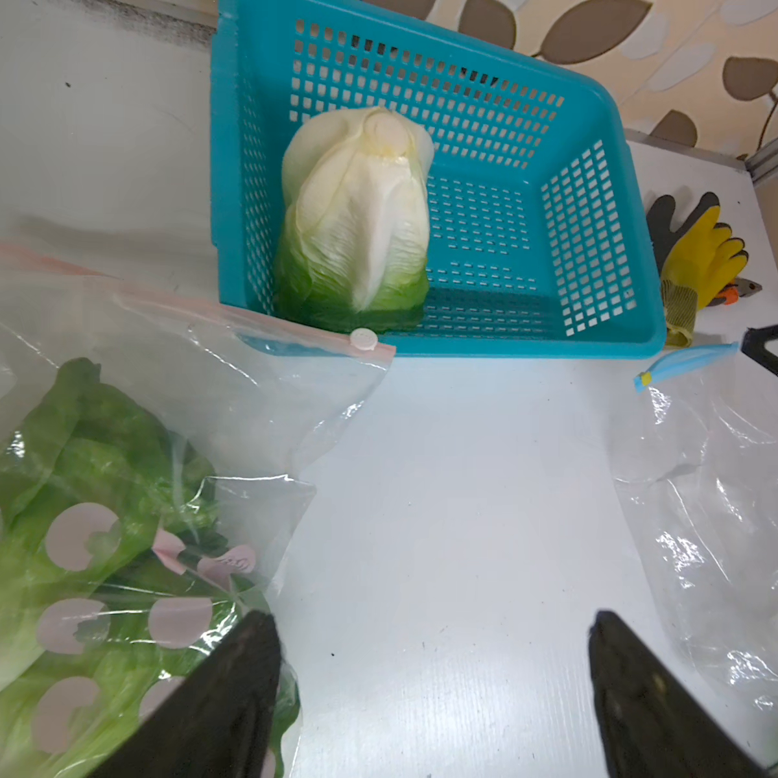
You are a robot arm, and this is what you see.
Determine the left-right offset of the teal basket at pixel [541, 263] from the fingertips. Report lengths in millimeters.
118 millimeters to the right
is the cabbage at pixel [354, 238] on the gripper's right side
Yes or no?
no
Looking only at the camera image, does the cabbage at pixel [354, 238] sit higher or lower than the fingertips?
higher
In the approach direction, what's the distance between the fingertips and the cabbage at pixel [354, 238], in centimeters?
~20.7 centimeters
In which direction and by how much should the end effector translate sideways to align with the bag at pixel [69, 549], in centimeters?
15.7 centimeters to the left
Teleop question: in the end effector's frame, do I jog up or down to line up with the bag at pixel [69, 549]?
down
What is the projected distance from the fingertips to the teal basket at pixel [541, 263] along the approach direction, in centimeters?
~41.9 centimeters
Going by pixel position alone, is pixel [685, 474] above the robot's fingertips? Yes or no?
yes
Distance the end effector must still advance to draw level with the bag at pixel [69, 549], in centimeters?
~7.5 centimeters
